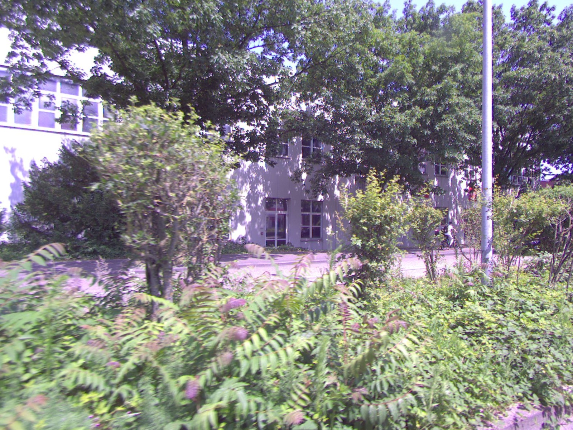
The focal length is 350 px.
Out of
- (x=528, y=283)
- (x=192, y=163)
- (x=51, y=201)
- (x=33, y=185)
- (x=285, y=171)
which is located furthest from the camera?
(x=285, y=171)

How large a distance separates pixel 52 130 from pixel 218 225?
831 inches

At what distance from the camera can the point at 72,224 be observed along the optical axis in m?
14.3

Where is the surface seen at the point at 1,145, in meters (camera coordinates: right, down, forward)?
(-14.78, -3.45, 19.30)

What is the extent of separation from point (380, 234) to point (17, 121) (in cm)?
2252

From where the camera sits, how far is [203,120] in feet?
11.2

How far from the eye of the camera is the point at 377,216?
12.9ft

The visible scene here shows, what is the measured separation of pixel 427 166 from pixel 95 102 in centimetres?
3475

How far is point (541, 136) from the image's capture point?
22.6 meters

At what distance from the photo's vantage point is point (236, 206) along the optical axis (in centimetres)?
362

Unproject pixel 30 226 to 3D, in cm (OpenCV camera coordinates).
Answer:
(-1043, 45, 1507)

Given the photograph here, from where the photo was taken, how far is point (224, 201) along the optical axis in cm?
363

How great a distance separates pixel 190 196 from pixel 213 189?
0.21 meters

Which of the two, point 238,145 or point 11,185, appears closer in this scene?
point 238,145

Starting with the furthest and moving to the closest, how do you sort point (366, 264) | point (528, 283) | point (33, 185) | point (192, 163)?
1. point (33, 185)
2. point (528, 283)
3. point (366, 264)
4. point (192, 163)

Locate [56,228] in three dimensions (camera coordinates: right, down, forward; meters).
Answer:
(-8.65, 0.50, 13.82)

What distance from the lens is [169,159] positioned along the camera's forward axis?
2.62m

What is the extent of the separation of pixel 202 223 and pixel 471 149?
1011 inches

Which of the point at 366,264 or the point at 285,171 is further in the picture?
the point at 285,171

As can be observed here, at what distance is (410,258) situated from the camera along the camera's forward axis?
15041 mm

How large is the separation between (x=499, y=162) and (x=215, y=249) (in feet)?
88.7

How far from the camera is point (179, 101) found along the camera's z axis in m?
2.77

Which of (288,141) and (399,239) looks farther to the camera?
(288,141)
